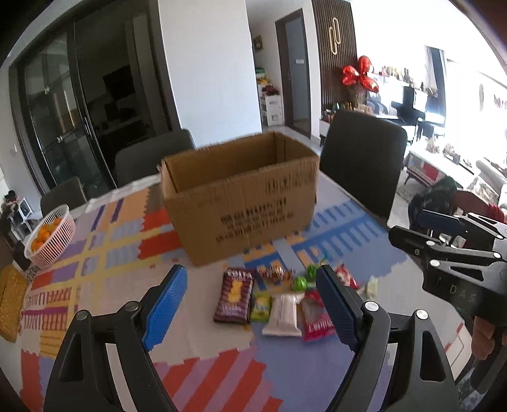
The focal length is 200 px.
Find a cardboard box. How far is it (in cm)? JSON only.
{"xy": [243, 203], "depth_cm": 26.8}
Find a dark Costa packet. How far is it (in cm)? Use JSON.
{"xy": [233, 299], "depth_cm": 25.2}
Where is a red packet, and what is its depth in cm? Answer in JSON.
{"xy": [316, 317], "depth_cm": 22.1}
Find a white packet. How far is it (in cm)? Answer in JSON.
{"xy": [283, 313], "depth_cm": 22.3}
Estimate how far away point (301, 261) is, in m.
0.309
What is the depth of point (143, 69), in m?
0.995
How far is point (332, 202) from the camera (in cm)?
41.2
